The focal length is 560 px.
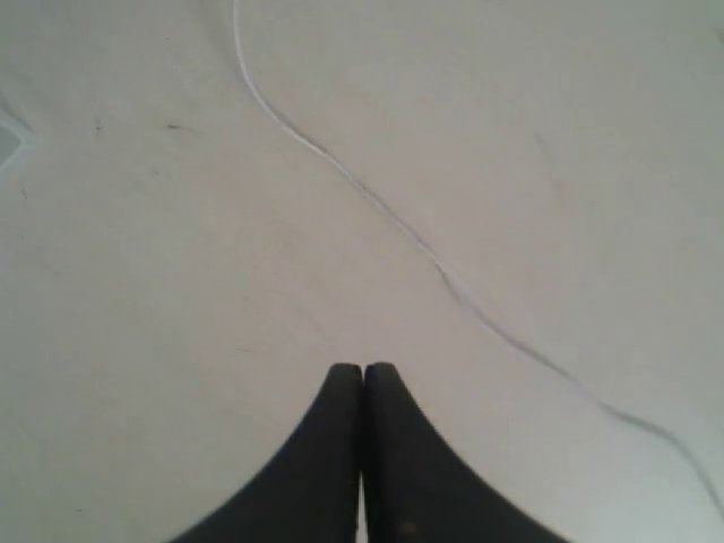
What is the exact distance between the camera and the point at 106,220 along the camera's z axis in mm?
254

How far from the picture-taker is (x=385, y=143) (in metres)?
0.252

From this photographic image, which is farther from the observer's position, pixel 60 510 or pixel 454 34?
pixel 60 510

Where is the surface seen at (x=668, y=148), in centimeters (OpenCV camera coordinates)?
(14.0, -4.6, 25.5)

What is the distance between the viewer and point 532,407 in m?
0.271

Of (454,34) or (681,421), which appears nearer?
(454,34)

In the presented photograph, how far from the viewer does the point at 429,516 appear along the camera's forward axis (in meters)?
0.066

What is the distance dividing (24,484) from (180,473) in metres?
0.075

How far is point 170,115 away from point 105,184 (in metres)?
0.043

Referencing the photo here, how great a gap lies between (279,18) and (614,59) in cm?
14.9

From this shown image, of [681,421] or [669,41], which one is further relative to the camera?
[681,421]

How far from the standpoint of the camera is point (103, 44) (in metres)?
0.244

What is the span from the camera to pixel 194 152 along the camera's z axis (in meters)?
0.251

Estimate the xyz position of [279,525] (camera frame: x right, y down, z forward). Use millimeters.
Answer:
(-9, 31, 63)

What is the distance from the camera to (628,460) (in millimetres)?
277

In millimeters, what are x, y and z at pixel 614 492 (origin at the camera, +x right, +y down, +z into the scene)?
(126, 120, 279)

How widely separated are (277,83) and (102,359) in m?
0.151

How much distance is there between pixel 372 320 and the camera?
26.4 centimetres

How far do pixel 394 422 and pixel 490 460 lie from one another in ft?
0.682

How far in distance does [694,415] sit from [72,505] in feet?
1.000

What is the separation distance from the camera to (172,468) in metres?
0.271
